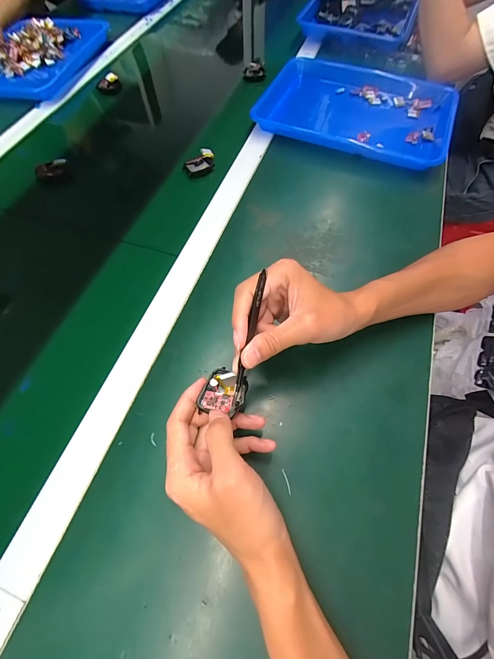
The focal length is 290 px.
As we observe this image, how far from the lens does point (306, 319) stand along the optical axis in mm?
245

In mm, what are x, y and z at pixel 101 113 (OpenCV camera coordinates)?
(-517, -767, 1046)

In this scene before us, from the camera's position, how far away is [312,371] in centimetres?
33.1

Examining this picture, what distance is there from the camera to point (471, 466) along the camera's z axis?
38.1 centimetres

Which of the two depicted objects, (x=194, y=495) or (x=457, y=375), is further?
(x=457, y=375)

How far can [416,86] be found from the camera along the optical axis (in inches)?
21.20

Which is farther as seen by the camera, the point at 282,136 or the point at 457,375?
the point at 457,375

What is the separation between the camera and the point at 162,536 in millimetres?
264

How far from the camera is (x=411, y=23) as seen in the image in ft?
2.171

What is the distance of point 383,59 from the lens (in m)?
0.640

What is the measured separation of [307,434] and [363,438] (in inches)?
2.22

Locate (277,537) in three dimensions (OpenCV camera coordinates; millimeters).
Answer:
(21, 143, 202)

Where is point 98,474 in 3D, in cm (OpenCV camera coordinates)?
(-14.3, 14.0, 28.5)

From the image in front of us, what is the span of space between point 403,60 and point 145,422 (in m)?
0.888

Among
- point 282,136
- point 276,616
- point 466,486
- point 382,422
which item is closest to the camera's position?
point 276,616

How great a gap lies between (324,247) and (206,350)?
0.220m

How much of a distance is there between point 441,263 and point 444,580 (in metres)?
0.362

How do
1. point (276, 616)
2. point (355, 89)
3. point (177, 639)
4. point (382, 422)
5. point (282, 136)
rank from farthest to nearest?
point (355, 89) → point (282, 136) → point (382, 422) → point (177, 639) → point (276, 616)

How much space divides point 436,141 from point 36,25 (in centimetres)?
94.6

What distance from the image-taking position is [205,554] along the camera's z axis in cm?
25.7

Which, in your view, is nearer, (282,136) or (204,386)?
(204,386)

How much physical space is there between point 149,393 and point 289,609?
217 mm

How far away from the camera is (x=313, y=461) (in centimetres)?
29.0
